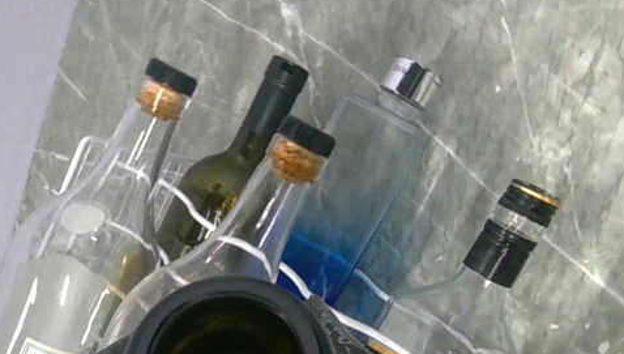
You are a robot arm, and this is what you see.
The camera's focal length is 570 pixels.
(1) The point at (560, 62) is it farther from camera than the point at (145, 295)?
Solution: yes
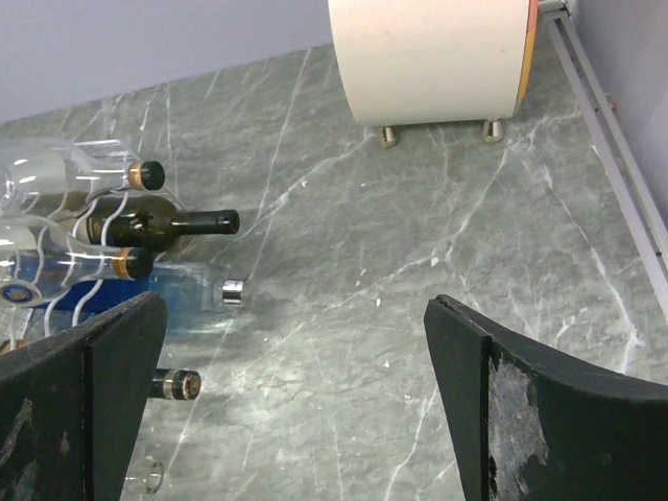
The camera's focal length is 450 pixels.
(2) The point at (156, 71) is it farther from camera than the point at (27, 265)?
Solution: yes
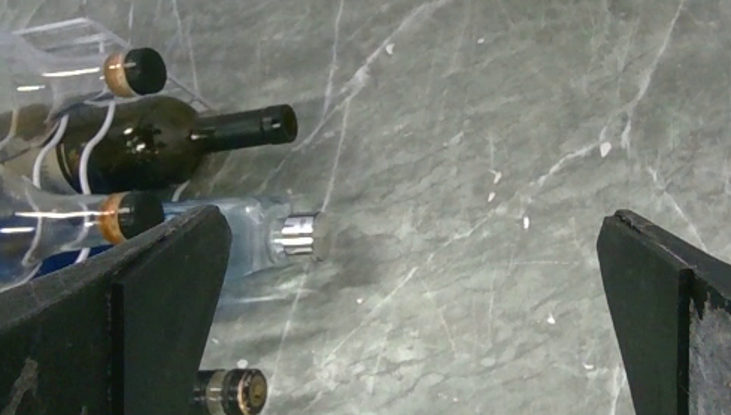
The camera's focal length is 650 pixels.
(3) The point at (293, 79) is it farther from camera than the point at (203, 320)?
Solution: yes
